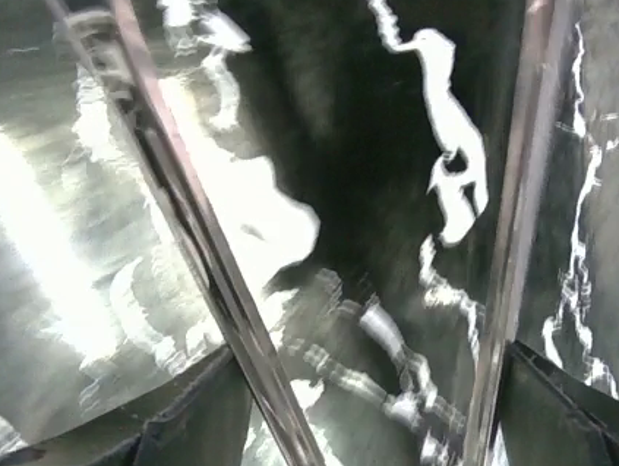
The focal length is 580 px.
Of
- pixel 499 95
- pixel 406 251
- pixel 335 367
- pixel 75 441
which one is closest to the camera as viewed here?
pixel 75 441

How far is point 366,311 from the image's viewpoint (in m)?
0.163

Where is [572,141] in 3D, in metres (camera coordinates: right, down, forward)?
(0.063, -0.022, 0.133)

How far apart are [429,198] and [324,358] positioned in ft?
0.197

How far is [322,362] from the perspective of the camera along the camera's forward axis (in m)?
0.173

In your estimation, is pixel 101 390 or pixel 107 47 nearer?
pixel 107 47

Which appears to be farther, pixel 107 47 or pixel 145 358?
pixel 145 358

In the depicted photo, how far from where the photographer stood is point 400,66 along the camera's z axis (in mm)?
132

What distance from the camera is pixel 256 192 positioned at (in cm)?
15.2

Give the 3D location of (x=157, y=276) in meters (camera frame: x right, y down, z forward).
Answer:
(-0.043, 0.012, 0.168)

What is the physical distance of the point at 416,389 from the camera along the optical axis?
17.3 centimetres

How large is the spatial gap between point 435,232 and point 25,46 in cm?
10.7

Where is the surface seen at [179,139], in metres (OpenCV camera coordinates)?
(-0.032, -0.023, 0.148)

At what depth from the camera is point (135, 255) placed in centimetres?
16.6

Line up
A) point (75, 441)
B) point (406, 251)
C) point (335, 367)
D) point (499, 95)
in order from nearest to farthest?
point (75, 441) → point (499, 95) → point (406, 251) → point (335, 367)

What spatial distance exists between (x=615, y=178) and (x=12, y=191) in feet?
0.512

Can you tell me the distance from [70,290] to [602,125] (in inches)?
5.95

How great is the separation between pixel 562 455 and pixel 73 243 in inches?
5.39

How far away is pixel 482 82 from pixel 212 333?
104mm

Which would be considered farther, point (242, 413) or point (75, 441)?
point (242, 413)

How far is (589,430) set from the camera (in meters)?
0.079

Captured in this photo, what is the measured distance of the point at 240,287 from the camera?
0.164 meters

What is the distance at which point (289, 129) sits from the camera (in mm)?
143
